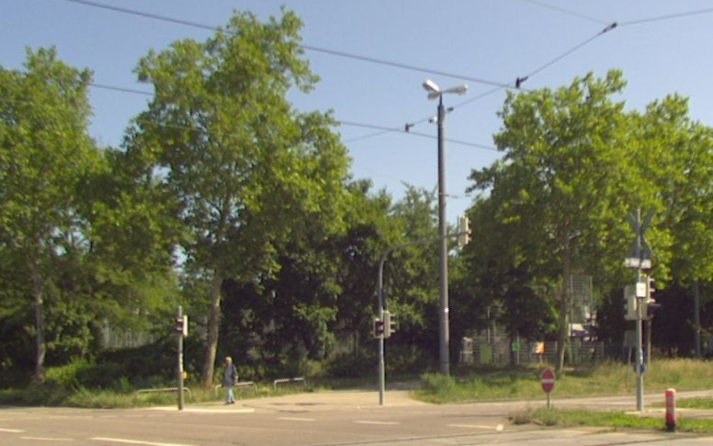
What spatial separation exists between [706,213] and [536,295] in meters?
10.3

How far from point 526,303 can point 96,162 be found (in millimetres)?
24405

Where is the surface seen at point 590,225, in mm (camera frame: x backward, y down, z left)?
(-36696, 117, -9372)

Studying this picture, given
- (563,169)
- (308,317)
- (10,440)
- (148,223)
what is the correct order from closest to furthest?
(10,440)
(148,223)
(563,169)
(308,317)

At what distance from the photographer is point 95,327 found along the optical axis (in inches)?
1984

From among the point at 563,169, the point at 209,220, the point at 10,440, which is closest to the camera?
the point at 10,440

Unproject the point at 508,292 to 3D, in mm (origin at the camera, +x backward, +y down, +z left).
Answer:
(-49635, 3686, -8289)

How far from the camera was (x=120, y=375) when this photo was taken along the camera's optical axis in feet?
138

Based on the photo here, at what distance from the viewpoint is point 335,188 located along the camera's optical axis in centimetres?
3558

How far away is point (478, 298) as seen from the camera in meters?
47.7

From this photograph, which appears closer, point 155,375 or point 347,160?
point 347,160

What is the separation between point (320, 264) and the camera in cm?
4288

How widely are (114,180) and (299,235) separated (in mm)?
11032

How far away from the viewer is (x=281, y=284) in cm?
4498

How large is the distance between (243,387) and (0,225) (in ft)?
36.9

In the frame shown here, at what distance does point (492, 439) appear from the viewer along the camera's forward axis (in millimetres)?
16422

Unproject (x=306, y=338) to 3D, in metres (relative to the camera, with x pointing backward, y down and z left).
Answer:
(-45.40, 5.58, 2.51)

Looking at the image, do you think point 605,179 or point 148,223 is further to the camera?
point 605,179

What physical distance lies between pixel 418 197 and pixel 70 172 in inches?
777

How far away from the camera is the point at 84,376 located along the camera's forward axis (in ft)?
141

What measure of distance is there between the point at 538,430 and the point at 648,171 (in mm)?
24911

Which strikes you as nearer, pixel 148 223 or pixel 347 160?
pixel 148 223

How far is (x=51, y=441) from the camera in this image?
16.7 meters
